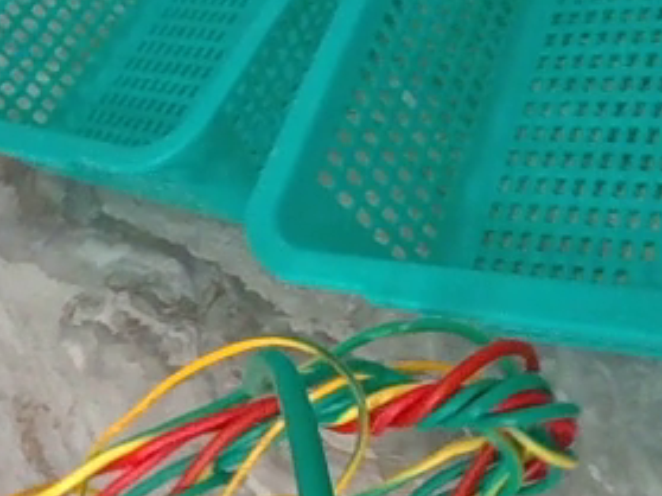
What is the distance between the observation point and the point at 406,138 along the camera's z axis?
407 mm

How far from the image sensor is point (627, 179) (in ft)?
1.332

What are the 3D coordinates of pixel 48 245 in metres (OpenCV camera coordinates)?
(-0.168, -0.002, 0.553)

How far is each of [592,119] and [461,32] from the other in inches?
2.95

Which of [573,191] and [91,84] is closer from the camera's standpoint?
[573,191]

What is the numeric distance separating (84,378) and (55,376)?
2.0 centimetres

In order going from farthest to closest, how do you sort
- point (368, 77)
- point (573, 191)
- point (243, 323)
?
point (243, 323), point (573, 191), point (368, 77)

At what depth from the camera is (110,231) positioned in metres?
0.536

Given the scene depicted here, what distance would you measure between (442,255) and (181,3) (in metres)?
0.312

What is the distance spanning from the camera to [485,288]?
0.288 m

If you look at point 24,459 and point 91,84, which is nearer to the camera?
point 24,459

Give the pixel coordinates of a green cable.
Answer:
(302, 473)

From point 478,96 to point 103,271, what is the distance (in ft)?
0.749

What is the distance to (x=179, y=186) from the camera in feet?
1.402

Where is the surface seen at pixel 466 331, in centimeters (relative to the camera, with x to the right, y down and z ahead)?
(5.6, 3.4, 38.7)

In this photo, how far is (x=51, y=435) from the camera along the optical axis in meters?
0.469

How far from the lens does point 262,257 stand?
33.2cm

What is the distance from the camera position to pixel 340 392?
289 millimetres
